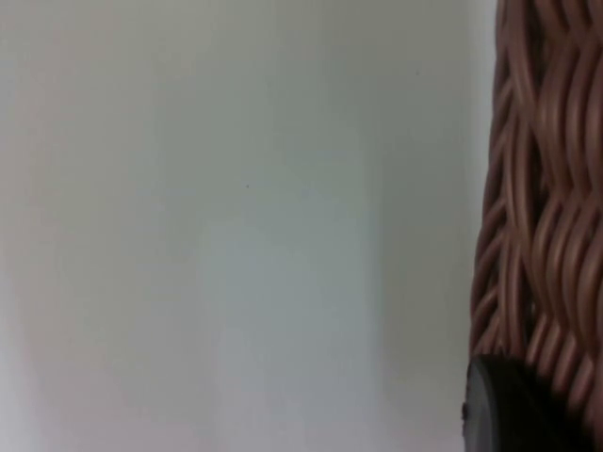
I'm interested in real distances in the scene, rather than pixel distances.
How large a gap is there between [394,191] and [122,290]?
128mm

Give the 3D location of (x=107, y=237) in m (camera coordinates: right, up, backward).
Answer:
(-0.074, -0.001, -0.219)

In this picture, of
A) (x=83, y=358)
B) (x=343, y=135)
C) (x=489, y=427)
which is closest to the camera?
(x=489, y=427)

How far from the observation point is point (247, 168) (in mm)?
238

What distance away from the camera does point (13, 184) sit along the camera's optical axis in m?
0.203

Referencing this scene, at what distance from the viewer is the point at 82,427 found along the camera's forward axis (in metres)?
0.225

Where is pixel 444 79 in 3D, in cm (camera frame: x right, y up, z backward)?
(6.4, 7.3, -27.0)

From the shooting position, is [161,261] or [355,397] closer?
[161,261]

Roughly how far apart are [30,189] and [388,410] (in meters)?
0.190

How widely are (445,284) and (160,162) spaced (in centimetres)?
15.3

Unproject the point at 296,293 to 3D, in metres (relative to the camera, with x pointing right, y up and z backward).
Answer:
(-0.004, -0.025, -0.256)

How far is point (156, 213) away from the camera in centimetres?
22.5

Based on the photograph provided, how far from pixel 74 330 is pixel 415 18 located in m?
0.193

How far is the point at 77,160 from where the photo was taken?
0.211 m

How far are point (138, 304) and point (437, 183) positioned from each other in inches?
5.87

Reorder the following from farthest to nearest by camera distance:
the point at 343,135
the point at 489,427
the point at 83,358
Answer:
the point at 343,135 → the point at 83,358 → the point at 489,427

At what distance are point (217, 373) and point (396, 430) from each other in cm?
10.2

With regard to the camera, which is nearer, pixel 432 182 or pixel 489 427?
pixel 489 427

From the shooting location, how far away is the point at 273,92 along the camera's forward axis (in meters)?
0.238

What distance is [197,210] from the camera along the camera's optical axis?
23.2cm

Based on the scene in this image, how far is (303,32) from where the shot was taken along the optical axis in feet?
0.788

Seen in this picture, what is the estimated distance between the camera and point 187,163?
227mm

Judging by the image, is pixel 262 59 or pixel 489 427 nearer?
pixel 489 427
